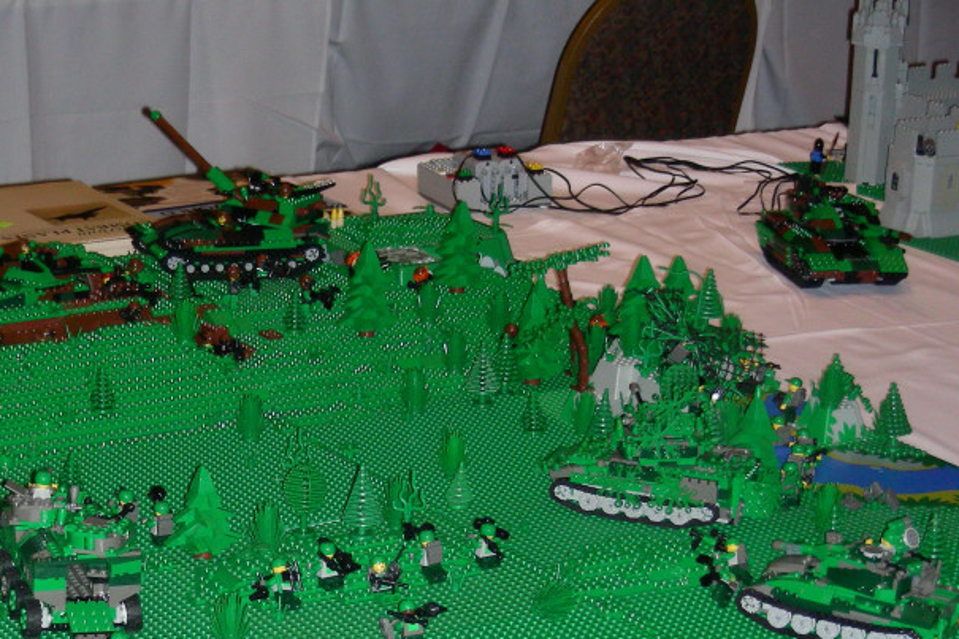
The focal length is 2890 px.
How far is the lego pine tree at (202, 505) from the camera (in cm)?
231.7
